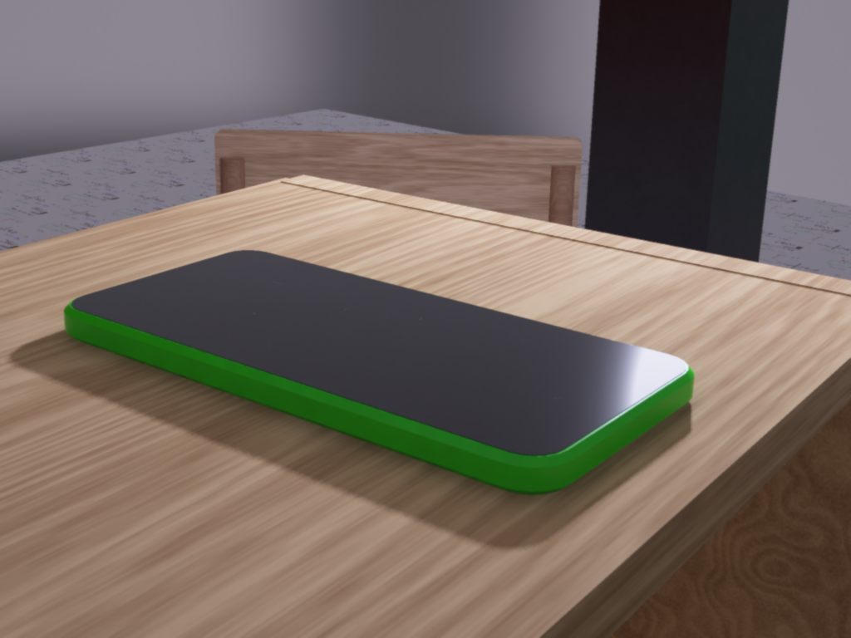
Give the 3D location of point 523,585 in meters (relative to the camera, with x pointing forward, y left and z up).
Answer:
(0.207, -0.016, -0.044)

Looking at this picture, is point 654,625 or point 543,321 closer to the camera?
point 543,321

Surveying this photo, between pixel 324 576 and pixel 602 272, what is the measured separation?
7.45 inches

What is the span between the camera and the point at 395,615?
0.648ft

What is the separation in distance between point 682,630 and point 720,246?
306.2 cm

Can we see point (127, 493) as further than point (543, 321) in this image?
No

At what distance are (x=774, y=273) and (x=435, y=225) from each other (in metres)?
0.113

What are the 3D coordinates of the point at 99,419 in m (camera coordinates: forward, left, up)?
(0.266, 0.070, -0.021)

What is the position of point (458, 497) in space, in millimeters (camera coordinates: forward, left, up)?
(236, -6, -34)

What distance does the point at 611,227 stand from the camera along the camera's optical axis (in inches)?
138.08

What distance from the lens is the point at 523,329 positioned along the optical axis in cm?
30.1

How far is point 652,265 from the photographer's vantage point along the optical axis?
15.04 inches

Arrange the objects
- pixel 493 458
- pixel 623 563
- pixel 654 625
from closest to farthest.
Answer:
pixel 623 563
pixel 493 458
pixel 654 625

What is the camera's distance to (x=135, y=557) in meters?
0.212

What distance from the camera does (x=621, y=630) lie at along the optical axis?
0.436 metres

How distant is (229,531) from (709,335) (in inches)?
6.02

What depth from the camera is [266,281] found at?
332mm

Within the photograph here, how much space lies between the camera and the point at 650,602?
426 mm

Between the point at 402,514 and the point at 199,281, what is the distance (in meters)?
0.125

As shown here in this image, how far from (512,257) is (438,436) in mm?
150

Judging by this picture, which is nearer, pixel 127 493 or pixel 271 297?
pixel 127 493

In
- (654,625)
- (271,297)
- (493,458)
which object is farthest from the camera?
(654,625)

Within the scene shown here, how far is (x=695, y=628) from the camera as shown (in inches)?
16.46
